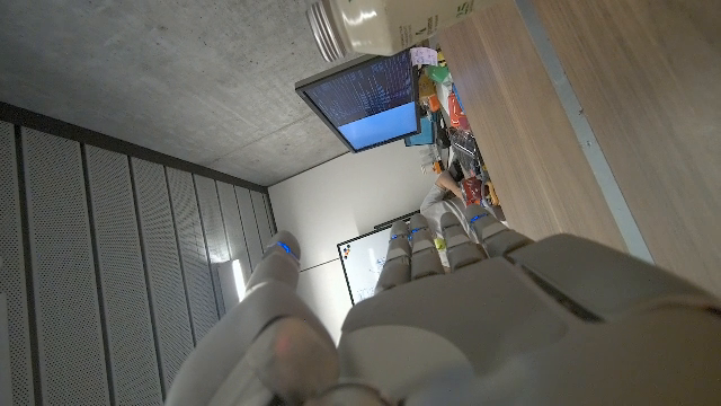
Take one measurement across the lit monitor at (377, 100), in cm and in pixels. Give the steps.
Actual size ~ 36.8 cm
Edge pixels: (323, 119), (417, 88)
Size in pixels = sqrt((417 - 323)**2 + (119 - 88)**2) = 99 px
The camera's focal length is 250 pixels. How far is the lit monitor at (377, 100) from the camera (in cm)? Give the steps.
Depth = focal length * actual size / size in pixels = 250 * 36.8 / 99 = 92.9 cm
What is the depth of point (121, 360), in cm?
111.4
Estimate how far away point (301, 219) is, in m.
2.49
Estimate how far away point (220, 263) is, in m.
1.79
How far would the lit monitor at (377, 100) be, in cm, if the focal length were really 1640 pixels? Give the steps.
Depth = focal length * actual size / size in pixels = 1640 * 36.8 / 99 = 609.6 cm
